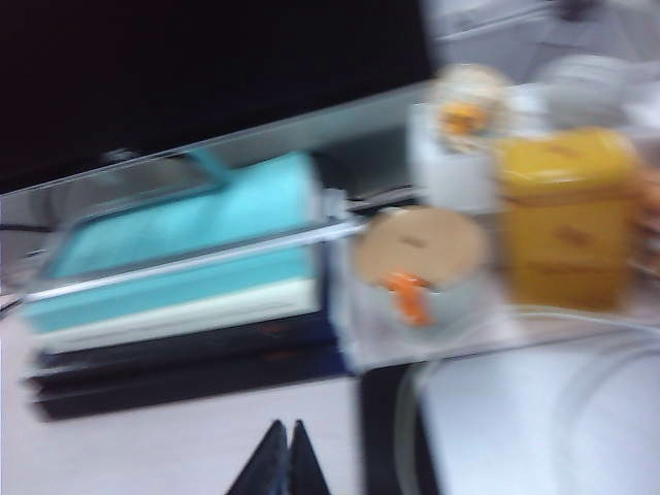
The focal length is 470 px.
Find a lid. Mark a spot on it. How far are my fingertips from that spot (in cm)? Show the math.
Where the fingertips would meet: at (292, 428), depth ≈ 9.6 cm
Lid: at (436, 244), depth ≈ 38.0 cm
Forward = object depth − fingertip depth = 38.0 − 9.6 = 28.4 cm
Right of the fingertips ≈ 9.1 cm
Down from the fingertips ≈ -3.8 cm
Total distance = √(forward² + right² + down²) = √(28.4² + 9.1² + (-3.8)²) = 30.1 cm
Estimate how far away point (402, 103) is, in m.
0.564
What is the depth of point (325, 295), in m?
0.403
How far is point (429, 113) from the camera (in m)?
0.424
